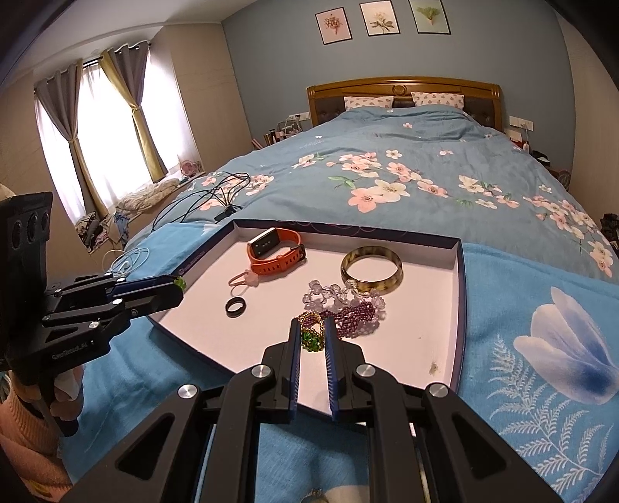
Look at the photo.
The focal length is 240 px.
Is it more than 100 inches from the camera to the spot at (371, 116)? True or false?
False
Figure out whether the spot at (439, 125) or the spot at (183, 269) is nearer the camera.
The spot at (183, 269)
So is the spot at (277, 76) further from the camera than 40 inches, would you say? True or false?
True
Estimate how far from the lens the spot at (410, 170) is.
25.4 inches
